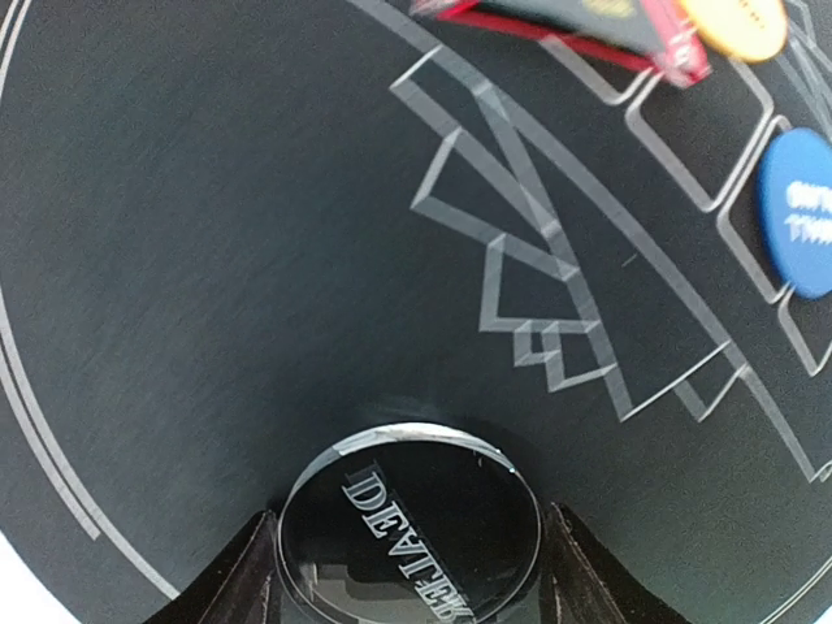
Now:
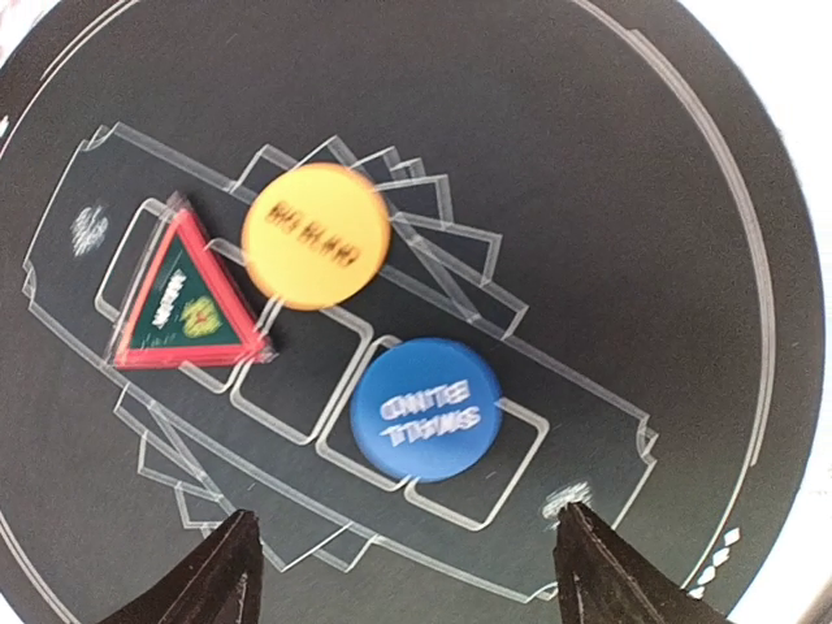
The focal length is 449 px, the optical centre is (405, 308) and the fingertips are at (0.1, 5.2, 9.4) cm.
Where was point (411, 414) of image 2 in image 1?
[806, 208]
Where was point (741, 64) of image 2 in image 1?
out of view
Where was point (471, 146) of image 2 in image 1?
out of view
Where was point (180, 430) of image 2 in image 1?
[530, 143]
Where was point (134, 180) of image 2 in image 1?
out of view
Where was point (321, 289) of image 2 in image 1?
[739, 38]
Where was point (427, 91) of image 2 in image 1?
out of view
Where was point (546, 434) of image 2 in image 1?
out of view
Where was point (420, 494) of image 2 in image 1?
[790, 314]
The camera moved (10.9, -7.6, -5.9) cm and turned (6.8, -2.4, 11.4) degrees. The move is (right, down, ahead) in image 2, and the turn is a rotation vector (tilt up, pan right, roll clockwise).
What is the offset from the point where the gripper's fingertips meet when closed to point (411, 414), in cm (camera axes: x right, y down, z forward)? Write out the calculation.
In image 1: (806, 208)
Lens distortion: too large to triangulate
Depth ~ 14.8 cm
Right of the camera = (x - centre x) * depth / focal length = (411 - 405) * 14.8 / 449 = 0.2 cm
Down from the camera = (y - centre y) * depth / focal length = (414 - 308) * 14.8 / 449 = 3.5 cm
Offset = (right, down, depth) - fingertips = (0.2, 3.5, 14.8) - (0.1, 5.2, 9.4) = (0.1, -1.7, 5.4) cm
Between the fingers? no
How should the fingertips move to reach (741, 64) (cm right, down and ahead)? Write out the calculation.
In image 1: out of view, so can't triangulate
Depth ~ 15.9 cm
Right of the camera ~ 17.1 cm
Down from the camera ~ -12.4 cm
Offset = (right, down, depth) - fingertips = (17.1, -12.4, 15.9) - (0.1, 5.2, 9.4) = (17.0, -17.6, 6.5) cm
Between the fingers? no
